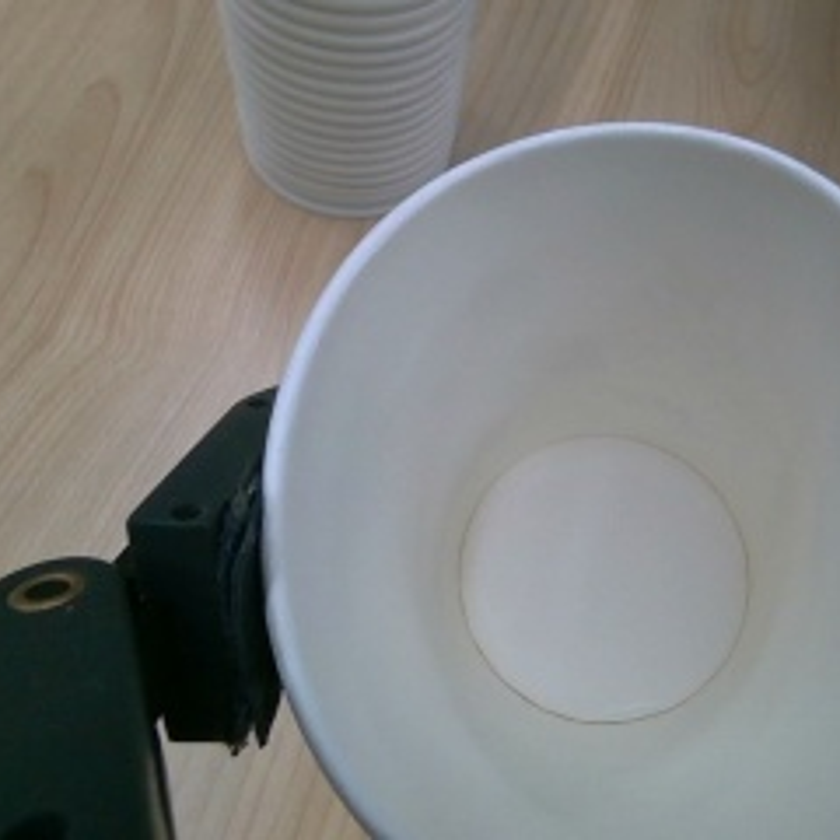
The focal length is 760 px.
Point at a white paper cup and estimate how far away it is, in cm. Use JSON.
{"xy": [348, 68], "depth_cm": 19.9}
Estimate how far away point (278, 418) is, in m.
0.075
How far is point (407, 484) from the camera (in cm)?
9.8
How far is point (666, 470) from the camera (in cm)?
13.1
